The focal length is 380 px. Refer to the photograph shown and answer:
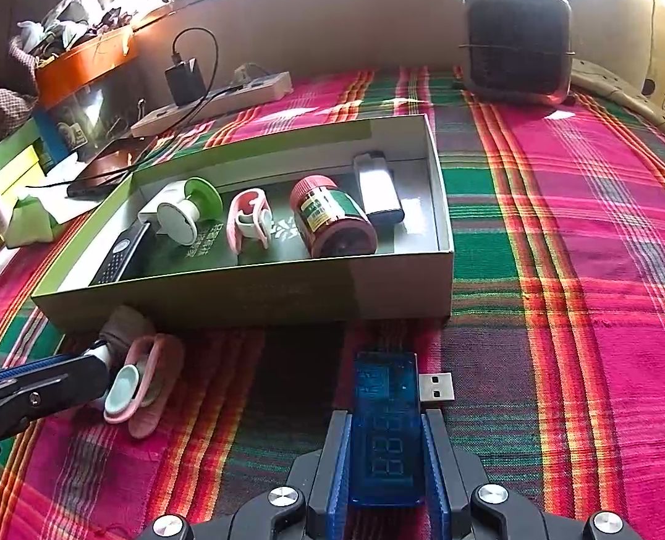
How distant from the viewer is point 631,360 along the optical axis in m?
0.117

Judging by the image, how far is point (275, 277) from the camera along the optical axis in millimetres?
149

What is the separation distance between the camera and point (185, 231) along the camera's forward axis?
22.8cm

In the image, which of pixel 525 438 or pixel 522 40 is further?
pixel 522 40

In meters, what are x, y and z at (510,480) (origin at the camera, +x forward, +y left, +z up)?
(0.099, -0.057, -0.067)

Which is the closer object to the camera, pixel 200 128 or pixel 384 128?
pixel 384 128

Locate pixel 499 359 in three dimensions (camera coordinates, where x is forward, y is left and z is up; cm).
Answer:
(13.4, -6.5, -3.4)

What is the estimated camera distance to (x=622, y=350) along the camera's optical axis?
122 mm

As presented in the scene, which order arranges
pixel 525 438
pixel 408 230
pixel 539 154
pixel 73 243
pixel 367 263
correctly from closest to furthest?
pixel 525 438, pixel 367 263, pixel 408 230, pixel 73 243, pixel 539 154

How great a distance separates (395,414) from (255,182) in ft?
0.712

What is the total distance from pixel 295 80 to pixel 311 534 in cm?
61.7

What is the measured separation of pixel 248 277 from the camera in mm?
151

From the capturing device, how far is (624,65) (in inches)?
15.73

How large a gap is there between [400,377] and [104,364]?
0.131 metres

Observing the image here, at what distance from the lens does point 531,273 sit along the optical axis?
0.536ft

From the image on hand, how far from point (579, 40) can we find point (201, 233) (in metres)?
0.587

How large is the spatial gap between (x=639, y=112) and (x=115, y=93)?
33.66 inches

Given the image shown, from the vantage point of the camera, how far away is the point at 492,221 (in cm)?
19.8

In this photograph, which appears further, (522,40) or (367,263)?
(522,40)

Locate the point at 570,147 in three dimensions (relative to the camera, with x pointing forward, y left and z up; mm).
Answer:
(259, -190, 109)

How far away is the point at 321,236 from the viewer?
16.5 cm

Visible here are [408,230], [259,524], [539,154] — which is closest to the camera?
[259,524]

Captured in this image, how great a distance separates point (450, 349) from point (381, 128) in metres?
0.167
